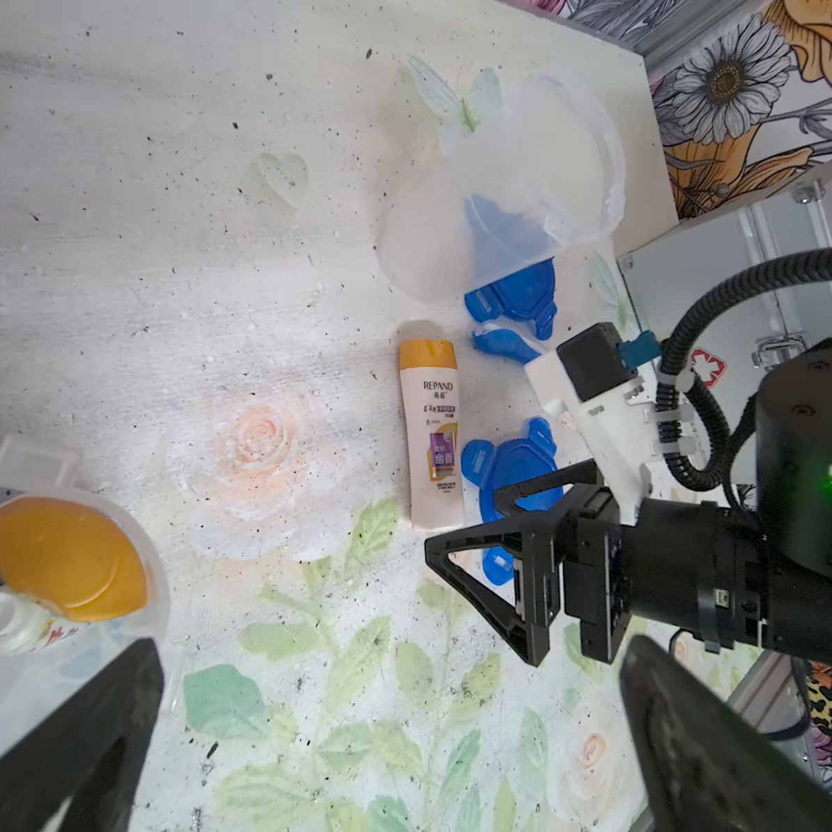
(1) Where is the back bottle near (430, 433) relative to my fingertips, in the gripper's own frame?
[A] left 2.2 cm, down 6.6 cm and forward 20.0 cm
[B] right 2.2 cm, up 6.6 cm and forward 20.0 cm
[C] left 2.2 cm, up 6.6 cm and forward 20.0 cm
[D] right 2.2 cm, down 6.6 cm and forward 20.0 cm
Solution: D
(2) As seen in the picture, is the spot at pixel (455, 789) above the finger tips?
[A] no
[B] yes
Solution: A
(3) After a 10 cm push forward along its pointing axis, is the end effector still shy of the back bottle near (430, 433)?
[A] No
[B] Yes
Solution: B
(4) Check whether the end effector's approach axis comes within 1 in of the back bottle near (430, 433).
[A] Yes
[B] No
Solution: B
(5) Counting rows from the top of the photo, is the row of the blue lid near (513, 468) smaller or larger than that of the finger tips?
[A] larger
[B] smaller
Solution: B
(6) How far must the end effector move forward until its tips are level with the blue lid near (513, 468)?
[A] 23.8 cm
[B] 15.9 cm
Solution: A
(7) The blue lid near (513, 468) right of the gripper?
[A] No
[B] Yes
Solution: B
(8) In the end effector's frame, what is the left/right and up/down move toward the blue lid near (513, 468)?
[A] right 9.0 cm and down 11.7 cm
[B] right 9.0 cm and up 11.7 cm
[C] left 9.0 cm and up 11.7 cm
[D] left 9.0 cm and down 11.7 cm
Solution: A
